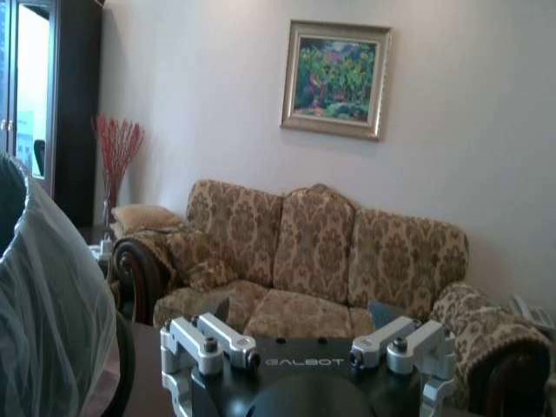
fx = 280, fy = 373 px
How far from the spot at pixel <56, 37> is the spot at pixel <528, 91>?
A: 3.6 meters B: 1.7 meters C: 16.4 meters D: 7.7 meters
A
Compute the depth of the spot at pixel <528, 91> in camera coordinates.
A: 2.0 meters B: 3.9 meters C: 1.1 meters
A
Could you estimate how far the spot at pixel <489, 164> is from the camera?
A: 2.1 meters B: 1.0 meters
A
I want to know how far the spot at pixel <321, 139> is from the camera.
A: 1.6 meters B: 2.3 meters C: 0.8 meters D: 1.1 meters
B
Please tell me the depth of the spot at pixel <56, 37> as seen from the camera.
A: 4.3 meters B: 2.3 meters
B
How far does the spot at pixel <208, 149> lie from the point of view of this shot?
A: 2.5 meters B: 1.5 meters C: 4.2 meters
A
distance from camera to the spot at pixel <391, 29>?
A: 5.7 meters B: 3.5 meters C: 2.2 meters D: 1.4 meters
C
